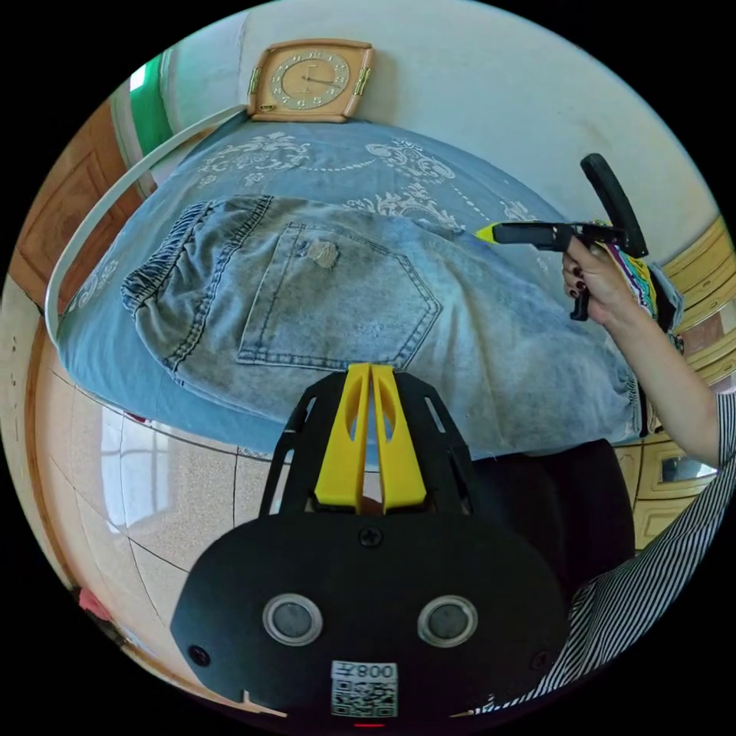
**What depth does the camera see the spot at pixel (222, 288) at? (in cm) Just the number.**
20.5

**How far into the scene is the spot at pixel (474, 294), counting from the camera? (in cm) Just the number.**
32.9

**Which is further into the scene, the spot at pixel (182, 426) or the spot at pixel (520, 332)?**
spot at pixel (520, 332)

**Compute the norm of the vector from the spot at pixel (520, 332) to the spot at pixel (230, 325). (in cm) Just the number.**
45.7

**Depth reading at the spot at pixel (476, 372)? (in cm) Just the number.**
28.3

